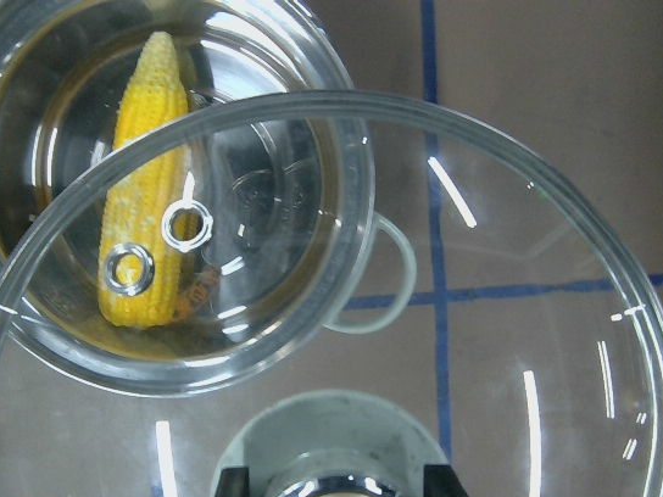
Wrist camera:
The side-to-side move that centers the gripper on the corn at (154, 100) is 9.6 centimeters left.
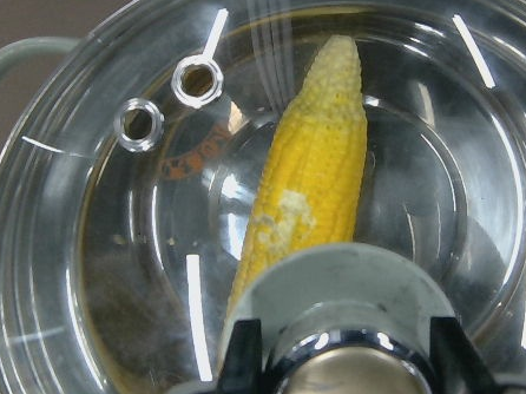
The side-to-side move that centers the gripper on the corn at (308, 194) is 1.0 centimeters left.
